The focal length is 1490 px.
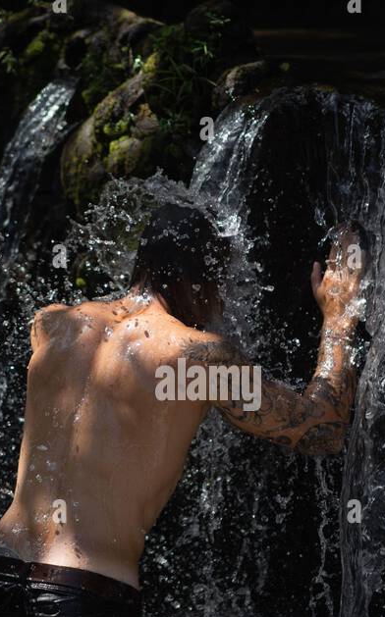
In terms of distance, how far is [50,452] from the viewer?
4118mm

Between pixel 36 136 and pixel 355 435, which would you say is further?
pixel 36 136

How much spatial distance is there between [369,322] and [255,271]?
0.60 m

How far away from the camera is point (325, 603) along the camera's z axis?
583 cm

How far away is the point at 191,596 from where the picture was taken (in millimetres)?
6006

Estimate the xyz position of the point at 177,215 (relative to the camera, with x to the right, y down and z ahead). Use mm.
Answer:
(-44, -269, 4354)

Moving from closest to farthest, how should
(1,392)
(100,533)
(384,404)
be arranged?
1. (100,533)
2. (384,404)
3. (1,392)

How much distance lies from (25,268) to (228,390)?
271cm

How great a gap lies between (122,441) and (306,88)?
2.16m

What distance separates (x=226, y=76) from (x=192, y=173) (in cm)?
46

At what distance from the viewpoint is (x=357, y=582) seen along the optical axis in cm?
547

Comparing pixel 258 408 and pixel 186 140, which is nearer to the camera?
pixel 258 408

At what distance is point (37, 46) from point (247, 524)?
271 cm

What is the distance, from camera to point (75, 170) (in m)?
6.51

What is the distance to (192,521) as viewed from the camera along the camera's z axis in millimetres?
6043

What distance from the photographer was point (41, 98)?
7.07 meters

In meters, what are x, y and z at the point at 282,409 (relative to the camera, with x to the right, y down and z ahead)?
(0.26, 0.29, 4.24)

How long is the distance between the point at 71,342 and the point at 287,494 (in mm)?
1875

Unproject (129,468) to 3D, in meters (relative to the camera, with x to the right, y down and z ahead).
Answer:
(-0.17, 0.44, 4.07)

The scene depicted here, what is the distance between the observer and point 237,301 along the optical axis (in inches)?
219

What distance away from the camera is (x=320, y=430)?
436 centimetres

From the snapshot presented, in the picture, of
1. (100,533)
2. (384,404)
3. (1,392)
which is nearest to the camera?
(100,533)

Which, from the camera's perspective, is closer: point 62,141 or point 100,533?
point 100,533
